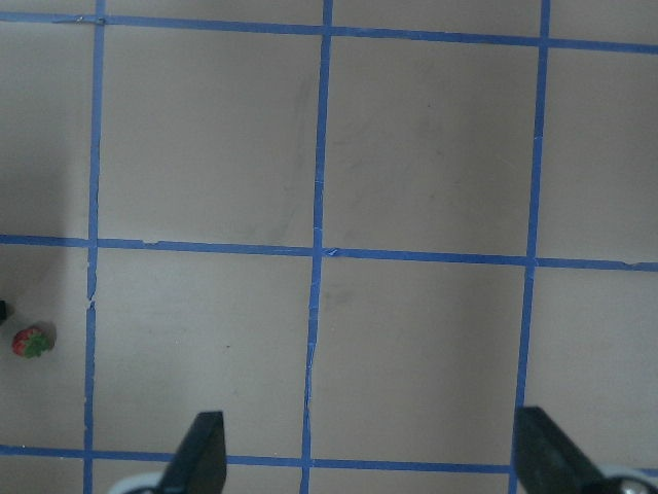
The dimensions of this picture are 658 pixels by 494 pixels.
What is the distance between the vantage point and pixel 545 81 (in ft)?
1.701

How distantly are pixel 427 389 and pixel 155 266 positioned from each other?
1.082ft

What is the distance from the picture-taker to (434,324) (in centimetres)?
53.1

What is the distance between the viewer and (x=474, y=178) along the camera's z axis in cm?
52.3

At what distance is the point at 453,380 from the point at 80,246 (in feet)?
1.432

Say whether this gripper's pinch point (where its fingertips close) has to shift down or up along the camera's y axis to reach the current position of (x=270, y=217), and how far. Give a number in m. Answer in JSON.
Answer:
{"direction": "up", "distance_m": 0.092}

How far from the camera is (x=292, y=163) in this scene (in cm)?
51.8

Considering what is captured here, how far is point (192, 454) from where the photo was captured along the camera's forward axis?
0.119m

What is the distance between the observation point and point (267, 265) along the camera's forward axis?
20.62 inches

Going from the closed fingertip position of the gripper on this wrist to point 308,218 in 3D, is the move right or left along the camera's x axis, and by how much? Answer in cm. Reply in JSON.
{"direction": "left", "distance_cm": 3.6}

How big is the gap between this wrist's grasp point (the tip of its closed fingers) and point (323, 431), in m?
0.403

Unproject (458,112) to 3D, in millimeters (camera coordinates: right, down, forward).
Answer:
(139, -148, 519)

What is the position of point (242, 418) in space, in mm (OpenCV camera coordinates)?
(-98, 189, 532)

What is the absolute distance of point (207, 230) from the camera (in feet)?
1.707

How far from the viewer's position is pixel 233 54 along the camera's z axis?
0.511m

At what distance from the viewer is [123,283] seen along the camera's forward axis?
1.709ft

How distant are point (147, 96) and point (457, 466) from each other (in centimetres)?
53.3

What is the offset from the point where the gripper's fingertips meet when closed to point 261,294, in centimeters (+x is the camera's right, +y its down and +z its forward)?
(-8.8, -0.7, 36.5)

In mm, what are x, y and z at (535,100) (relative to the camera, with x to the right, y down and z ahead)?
(223, -162, 519)

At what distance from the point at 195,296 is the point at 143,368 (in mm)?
99

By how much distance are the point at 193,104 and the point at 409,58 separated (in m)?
0.238

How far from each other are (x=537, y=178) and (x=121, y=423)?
53.3 centimetres

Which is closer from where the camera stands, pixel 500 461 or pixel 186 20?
pixel 186 20
